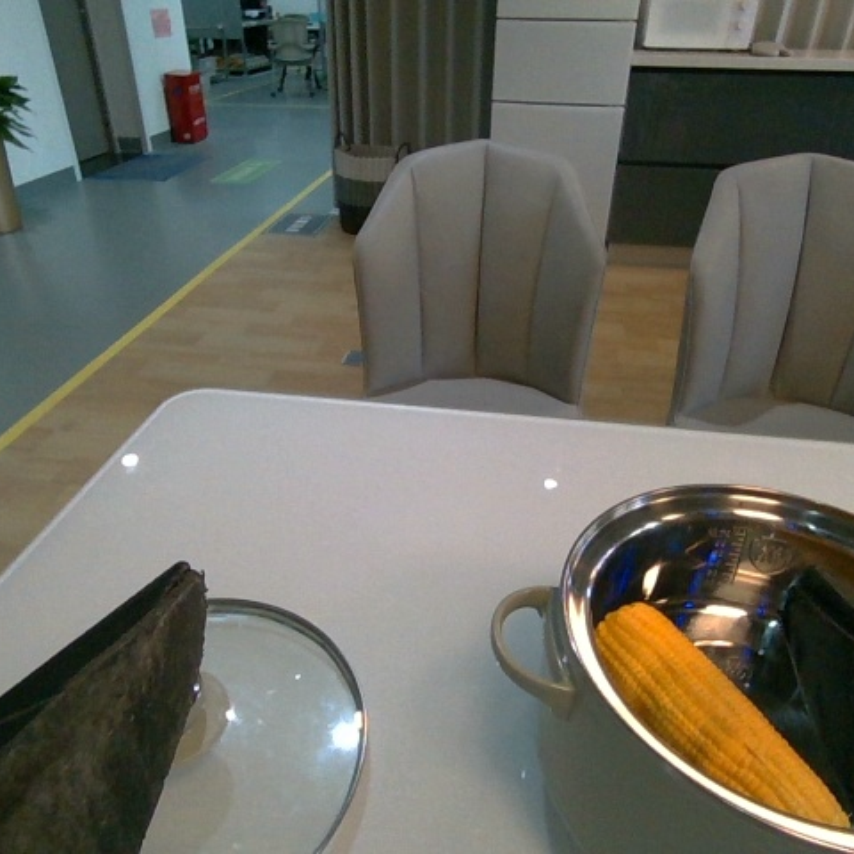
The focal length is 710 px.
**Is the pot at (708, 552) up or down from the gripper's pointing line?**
Down

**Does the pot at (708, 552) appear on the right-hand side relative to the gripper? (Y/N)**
Y

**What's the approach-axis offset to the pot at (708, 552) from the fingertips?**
Approx. 294 millimeters

